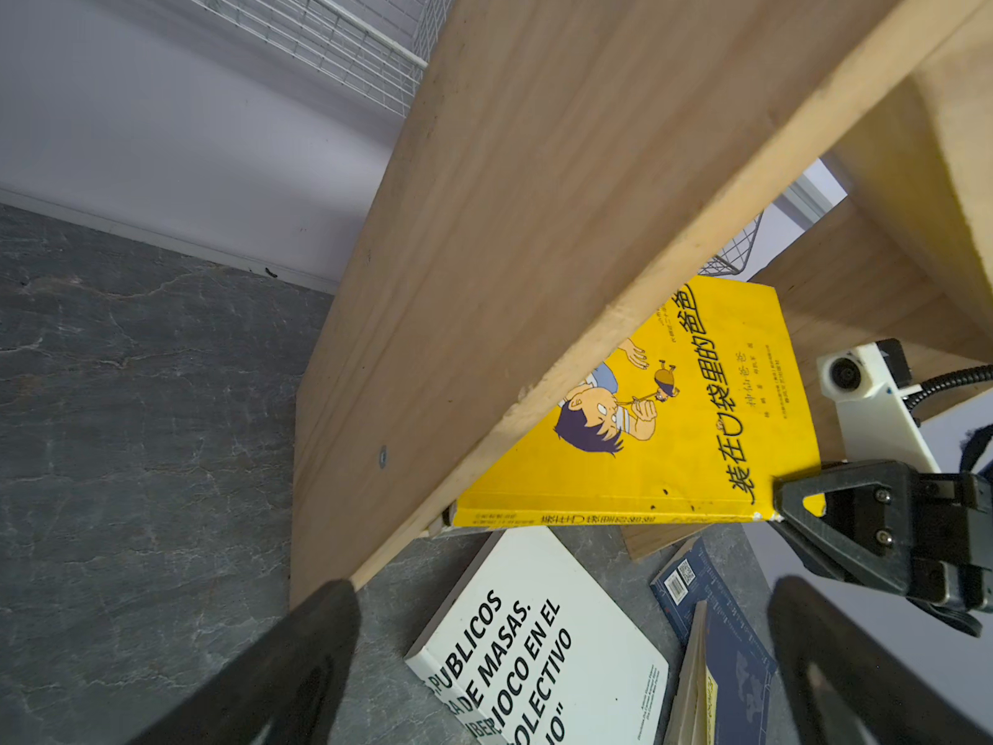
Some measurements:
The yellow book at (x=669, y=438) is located 0.146 metres from the end effector's fingertips.
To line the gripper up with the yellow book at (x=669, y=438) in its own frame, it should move 0.064 metres to the right and 0.045 metres down.
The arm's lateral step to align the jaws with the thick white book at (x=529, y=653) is 0.020 metres to the left.
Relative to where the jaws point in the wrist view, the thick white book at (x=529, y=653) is 0.280 metres down.
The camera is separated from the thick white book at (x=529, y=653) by 0.360 metres.
